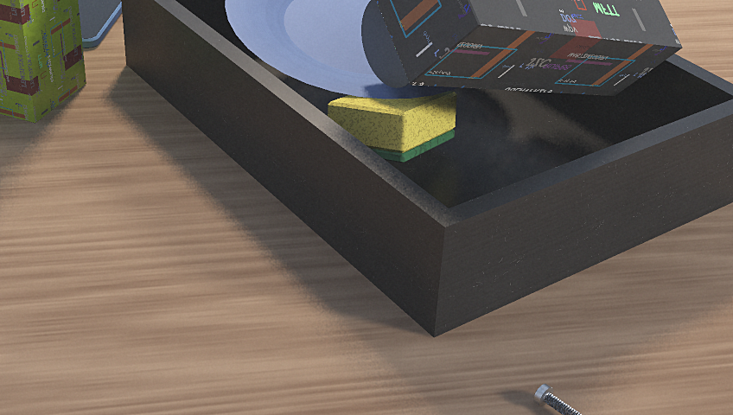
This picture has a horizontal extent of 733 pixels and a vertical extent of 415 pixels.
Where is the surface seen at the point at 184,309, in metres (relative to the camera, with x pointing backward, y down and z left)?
(-0.662, 0.058, 0.103)

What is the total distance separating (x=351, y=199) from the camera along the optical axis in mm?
681

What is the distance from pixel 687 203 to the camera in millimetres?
745

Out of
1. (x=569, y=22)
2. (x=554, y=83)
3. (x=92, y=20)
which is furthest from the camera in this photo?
(x=92, y=20)

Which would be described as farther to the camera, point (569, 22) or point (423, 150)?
point (423, 150)

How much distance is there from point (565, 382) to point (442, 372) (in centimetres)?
6.6

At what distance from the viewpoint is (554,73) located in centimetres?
72.3

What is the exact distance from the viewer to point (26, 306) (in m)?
0.658

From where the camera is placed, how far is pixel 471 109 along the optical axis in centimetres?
86.2

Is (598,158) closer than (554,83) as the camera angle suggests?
Yes

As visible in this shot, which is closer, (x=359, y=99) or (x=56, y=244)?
(x=56, y=244)

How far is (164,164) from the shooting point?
2.580 ft

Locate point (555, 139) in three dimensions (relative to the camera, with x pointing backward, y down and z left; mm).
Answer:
(-831, -48, -134)

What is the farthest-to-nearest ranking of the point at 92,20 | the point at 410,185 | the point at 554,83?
the point at 92,20
the point at 554,83
the point at 410,185

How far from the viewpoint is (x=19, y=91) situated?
81.2cm

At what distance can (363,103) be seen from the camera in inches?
29.61

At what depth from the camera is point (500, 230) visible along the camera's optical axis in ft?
2.100

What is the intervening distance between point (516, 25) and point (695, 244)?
198mm

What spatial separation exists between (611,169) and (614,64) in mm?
99

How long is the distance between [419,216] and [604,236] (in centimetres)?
14.0

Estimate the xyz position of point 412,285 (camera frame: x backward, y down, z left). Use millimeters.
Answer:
(-654, 44, -26)

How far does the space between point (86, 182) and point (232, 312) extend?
6.52 inches

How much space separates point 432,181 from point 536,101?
14.2cm
